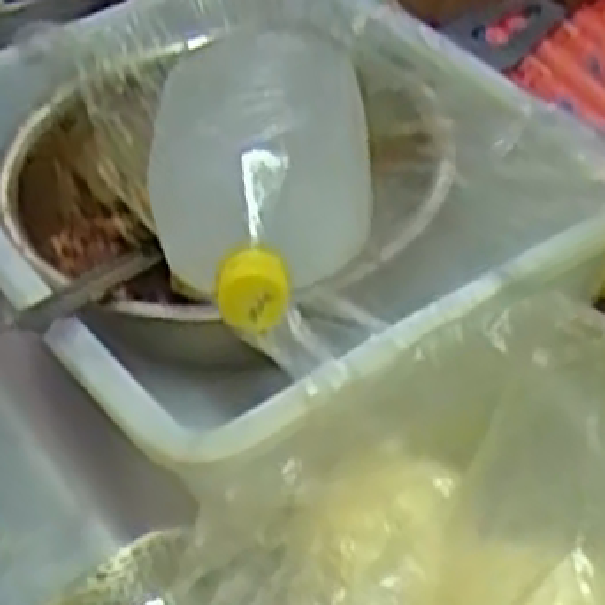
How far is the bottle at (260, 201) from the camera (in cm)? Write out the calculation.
Edges: (260, 31), (260, 334)
Actual span ≈ 12.1 cm
Apparent span = 334 - 31 = 303 px
Focal length ≈ 1280 px
Distance from the camera = focal length · actual span / apparent span = 1280 · 12.1 / 303 = 51.1 cm
